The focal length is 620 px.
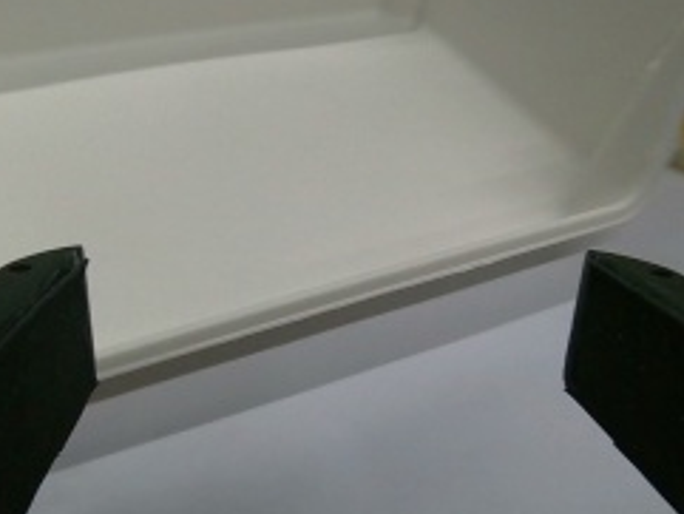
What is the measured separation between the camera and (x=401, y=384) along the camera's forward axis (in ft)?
0.61

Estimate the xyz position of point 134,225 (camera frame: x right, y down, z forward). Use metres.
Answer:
(-0.075, -0.011, 0.217)

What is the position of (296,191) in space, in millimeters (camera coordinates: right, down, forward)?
(-18, -26, 244)

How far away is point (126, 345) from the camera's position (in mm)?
152

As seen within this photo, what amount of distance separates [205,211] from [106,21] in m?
0.13

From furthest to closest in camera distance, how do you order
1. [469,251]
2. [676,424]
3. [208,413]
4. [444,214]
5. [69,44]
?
[69,44]
[444,214]
[469,251]
[208,413]
[676,424]

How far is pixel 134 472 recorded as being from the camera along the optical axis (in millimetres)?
153

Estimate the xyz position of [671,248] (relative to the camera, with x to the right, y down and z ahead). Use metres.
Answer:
(0.128, -0.003, 0.252)

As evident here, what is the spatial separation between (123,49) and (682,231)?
0.862 feet

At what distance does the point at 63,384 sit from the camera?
0.09 metres

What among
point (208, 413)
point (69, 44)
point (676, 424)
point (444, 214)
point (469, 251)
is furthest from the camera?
point (69, 44)

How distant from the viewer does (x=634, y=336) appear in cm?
9.2

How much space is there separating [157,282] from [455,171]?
0.14 meters

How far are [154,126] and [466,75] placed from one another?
159 mm

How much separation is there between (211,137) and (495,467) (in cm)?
17.1

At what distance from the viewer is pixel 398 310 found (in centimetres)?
20.5

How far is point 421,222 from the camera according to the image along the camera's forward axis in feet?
0.79

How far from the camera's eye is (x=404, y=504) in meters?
0.16

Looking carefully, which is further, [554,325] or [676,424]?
[554,325]

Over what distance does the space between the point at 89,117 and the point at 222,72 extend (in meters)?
0.07

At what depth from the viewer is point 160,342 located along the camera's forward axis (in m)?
0.16

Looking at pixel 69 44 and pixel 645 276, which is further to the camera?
pixel 69 44

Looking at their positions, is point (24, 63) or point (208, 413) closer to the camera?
point (208, 413)
